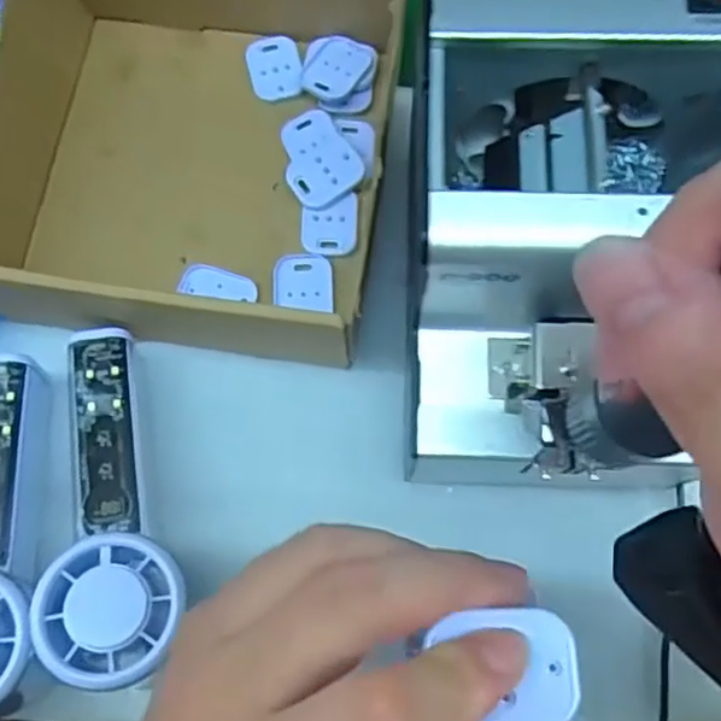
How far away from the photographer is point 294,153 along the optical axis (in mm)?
398

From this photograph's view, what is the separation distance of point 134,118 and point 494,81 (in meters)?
0.22

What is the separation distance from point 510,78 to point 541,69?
1.2 centimetres

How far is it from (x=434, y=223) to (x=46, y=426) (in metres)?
0.22

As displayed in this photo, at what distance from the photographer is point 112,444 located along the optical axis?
32.5 centimetres

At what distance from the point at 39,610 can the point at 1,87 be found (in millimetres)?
241

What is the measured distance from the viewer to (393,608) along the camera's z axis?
18.6 cm

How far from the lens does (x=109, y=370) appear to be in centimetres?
34.2

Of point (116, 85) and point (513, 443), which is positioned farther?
point (116, 85)

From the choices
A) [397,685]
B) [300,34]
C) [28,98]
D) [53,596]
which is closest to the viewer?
[397,685]

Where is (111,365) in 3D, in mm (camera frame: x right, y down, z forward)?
(-115, 3, 343)

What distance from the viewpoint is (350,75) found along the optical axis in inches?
15.90

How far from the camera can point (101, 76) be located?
16.63 inches

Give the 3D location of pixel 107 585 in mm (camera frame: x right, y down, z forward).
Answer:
(-98, 87, 289)

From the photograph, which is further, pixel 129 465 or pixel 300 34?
pixel 300 34

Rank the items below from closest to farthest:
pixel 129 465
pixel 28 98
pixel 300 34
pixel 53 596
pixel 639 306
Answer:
pixel 639 306 → pixel 53 596 → pixel 129 465 → pixel 28 98 → pixel 300 34

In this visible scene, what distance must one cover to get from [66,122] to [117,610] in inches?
10.62

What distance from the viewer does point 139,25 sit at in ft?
1.41

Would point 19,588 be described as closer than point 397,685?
No

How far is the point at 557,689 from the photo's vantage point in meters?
0.19

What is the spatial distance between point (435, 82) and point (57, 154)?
240mm

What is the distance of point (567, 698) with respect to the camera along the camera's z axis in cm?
18.9

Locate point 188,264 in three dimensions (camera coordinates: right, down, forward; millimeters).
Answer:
(-89, -50, 387)
